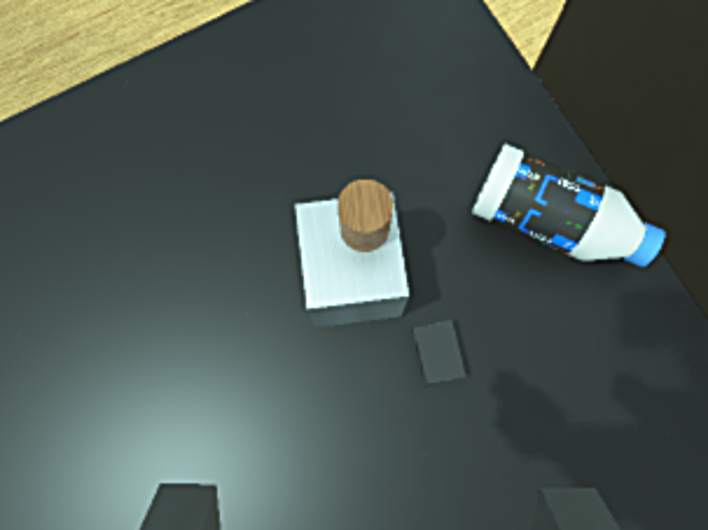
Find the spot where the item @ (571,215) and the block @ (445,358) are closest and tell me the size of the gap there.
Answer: 3.3 inches
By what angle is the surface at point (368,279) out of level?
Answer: 0°
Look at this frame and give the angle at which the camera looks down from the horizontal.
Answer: 74°
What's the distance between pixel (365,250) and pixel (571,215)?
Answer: 6.0 inches
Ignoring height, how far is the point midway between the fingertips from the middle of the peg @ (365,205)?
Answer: 5.7 inches
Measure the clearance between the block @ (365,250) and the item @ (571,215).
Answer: 2.5 inches
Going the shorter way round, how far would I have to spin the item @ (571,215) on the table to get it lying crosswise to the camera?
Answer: 25°
